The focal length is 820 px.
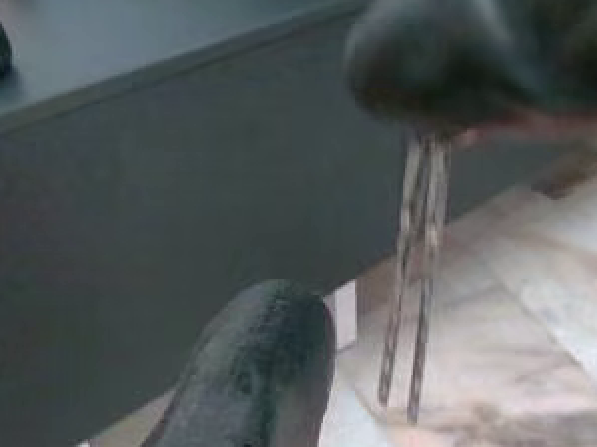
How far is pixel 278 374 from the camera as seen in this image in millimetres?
81

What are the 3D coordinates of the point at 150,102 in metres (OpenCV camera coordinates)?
(-0.115, -0.096, 0.696)

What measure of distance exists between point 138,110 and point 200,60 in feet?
0.221

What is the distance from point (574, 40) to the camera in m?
0.094

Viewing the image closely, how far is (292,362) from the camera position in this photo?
0.087 metres

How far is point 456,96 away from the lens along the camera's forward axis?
0.104m

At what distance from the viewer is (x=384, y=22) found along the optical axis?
0.367 ft

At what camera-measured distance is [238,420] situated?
0.070 metres

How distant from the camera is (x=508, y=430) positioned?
1067 millimetres

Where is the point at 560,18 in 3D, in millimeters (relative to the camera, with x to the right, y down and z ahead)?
(30, -24, 94)

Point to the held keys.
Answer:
(420, 262)

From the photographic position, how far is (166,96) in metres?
0.703
